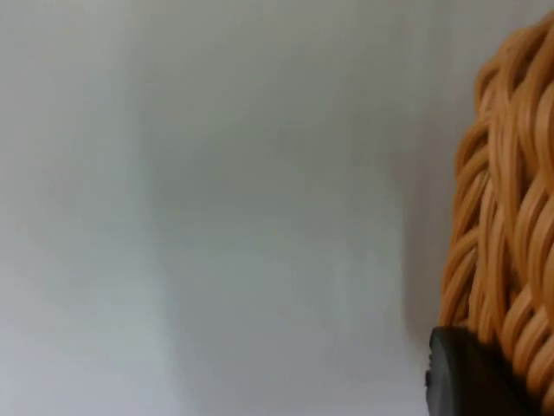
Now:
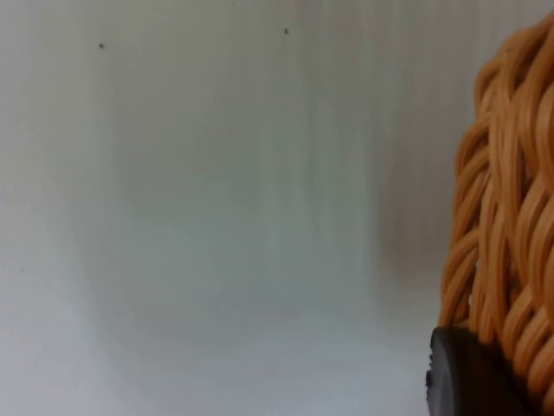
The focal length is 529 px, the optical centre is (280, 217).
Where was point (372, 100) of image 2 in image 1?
[171, 178]
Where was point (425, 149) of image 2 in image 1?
[265, 231]
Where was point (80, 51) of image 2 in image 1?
out of view
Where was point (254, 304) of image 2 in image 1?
out of view
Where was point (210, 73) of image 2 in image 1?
out of view
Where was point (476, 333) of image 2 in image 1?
on the gripper
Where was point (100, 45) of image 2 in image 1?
out of view
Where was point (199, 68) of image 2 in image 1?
out of view
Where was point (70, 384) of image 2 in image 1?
out of view
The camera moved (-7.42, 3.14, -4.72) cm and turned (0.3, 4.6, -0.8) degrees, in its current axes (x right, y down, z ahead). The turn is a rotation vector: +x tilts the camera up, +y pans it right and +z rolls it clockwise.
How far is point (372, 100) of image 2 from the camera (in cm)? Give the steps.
Match in image 1: (171, 178)
Lens distortion: small
Without the rotation = (171, 178) rotated by (-0.3, -4.6, 0.8) degrees = (126, 178)
Parallax in x = 126 - 372 = -246 px
Pixels from centre = 126 - 280 = -154 px
Depth = (focal length * move right - pixels from centre * move ahead) / parallax = (529 * (-7.42) - (-154) * (-4.72)) / (-246) = (-3925.18 - 726.88) / (-246) = -4652.06 / (-246) = 18.9 cm
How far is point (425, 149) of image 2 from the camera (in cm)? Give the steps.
Match in image 1: (265, 231)
Lens distortion: small
Without the rotation = (265, 231) rotated by (-0.3, -4.6, 0.8) degrees = (222, 233)
Parallax in x = 222 - 425 = -203 px
Pixels from centre = 222 - 280 = -58 px
Depth = (focal length * move right - pixels from centre * move ahead) / parallax = (529 * (-7.42) - (-58) * (-4.72)) / (-203) = (-3925.18 - 273.76) / (-203) = -4198.94 / (-203) = 20.7 cm
